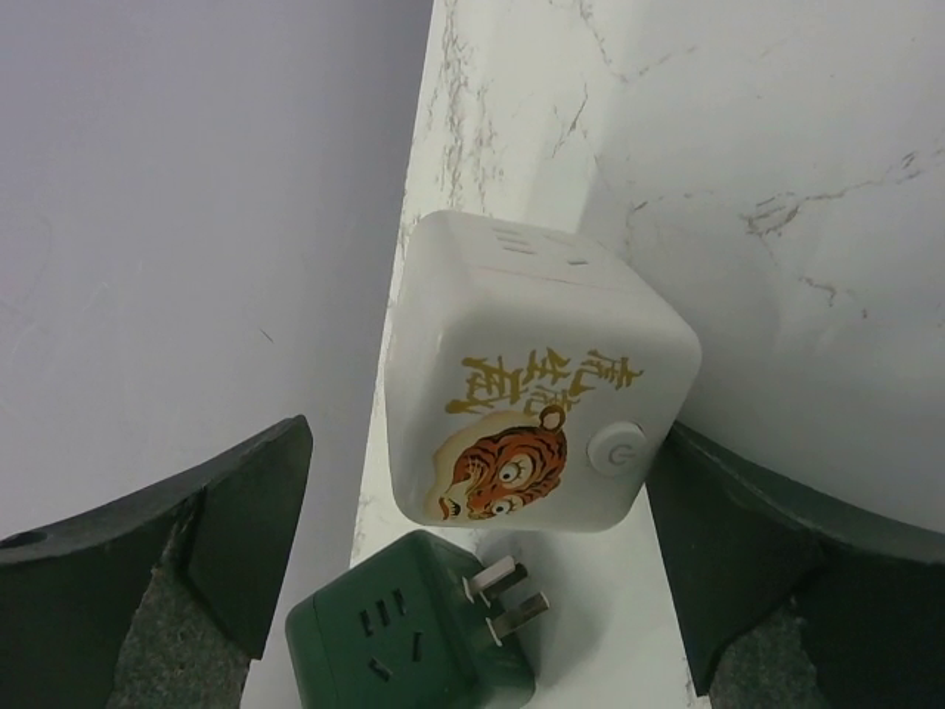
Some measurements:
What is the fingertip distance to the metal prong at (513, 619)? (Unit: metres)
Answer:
0.081 m
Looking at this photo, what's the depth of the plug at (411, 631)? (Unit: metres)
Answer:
0.171 m
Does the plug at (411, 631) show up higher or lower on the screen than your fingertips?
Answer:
Lower
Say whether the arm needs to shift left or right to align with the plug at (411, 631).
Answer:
Left
